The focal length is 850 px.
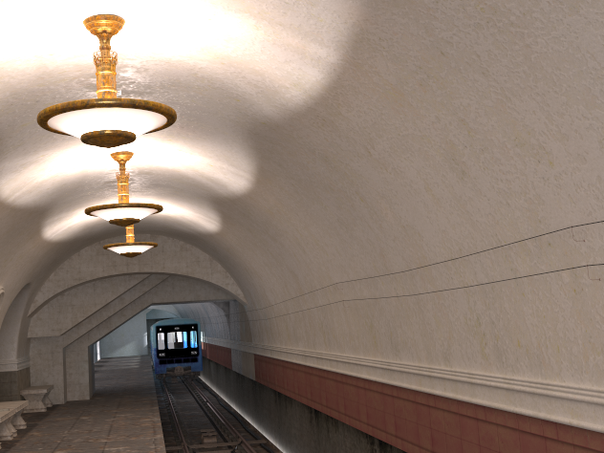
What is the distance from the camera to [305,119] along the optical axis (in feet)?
24.7

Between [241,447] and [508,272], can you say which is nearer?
[508,272]

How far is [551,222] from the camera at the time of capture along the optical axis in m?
5.24

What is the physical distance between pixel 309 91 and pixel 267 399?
559 inches

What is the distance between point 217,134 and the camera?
9.31m

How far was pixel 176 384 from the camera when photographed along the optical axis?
42794mm

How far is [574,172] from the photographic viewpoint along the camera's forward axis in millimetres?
4760

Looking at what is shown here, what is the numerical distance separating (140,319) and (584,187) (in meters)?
54.3

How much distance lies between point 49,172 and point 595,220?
775cm

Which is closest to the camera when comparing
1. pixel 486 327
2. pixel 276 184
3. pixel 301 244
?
pixel 486 327

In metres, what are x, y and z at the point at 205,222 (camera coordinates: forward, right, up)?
(15.90, -1.81, 0.08)

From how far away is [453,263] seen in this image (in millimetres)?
6997

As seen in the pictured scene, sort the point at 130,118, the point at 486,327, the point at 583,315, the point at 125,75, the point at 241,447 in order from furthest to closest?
the point at 241,447, the point at 125,75, the point at 486,327, the point at 130,118, the point at 583,315

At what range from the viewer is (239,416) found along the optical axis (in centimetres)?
2559

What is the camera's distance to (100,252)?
19998 millimetres

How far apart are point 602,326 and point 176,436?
1768 cm

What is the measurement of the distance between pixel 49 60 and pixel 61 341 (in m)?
15.5

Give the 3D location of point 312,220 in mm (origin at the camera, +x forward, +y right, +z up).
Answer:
(10366, 118, 77)

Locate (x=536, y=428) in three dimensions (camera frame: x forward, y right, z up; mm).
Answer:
(6067, 1620, -1400)

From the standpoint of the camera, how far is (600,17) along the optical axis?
3.80m

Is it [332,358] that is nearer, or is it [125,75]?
[125,75]

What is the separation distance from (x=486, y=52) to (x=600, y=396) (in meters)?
2.13

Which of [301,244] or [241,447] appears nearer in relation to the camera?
[301,244]
